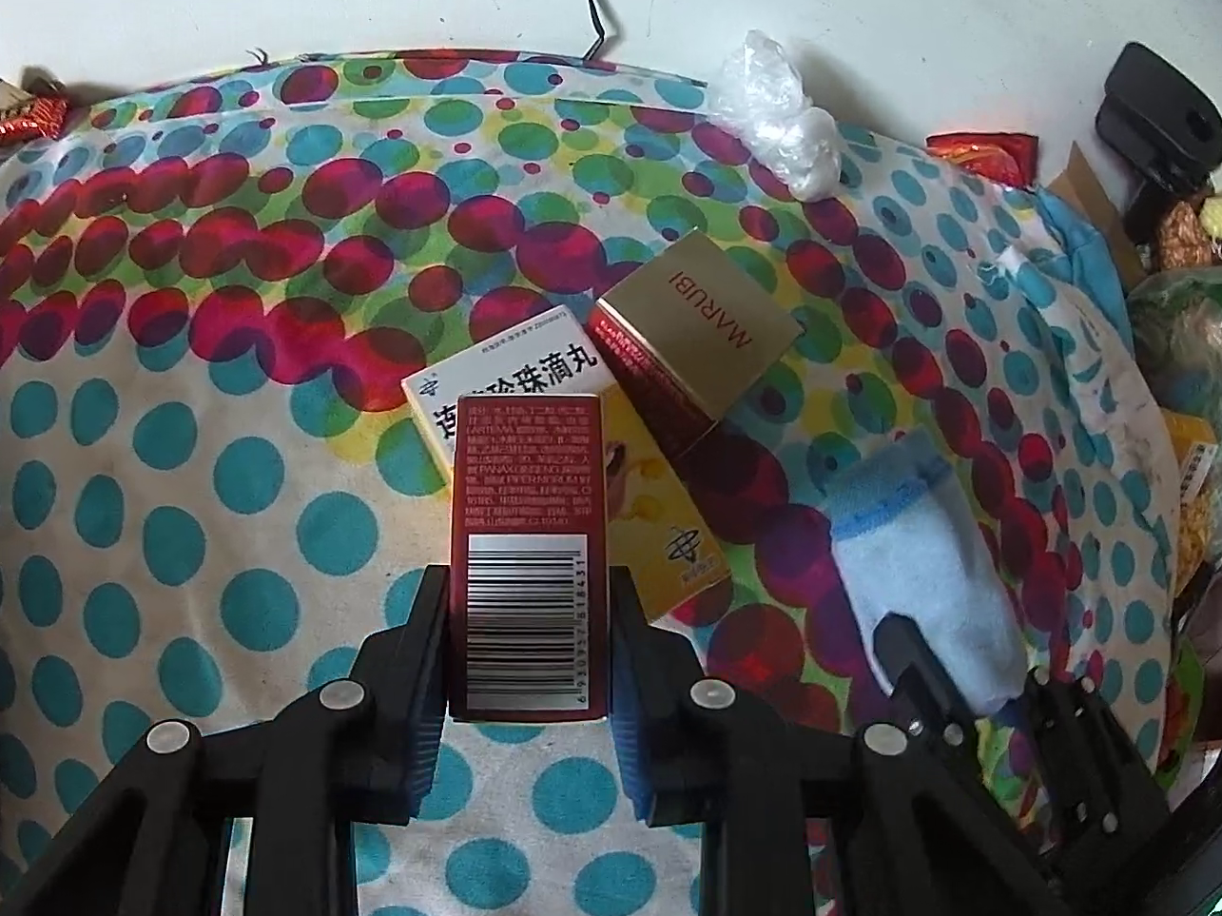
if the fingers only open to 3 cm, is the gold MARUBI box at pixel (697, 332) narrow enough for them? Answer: nope
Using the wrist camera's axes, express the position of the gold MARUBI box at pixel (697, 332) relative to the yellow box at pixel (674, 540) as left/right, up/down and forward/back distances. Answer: 1 cm right, 5 cm up, 0 cm forward
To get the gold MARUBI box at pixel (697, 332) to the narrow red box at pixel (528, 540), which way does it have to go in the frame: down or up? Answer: down
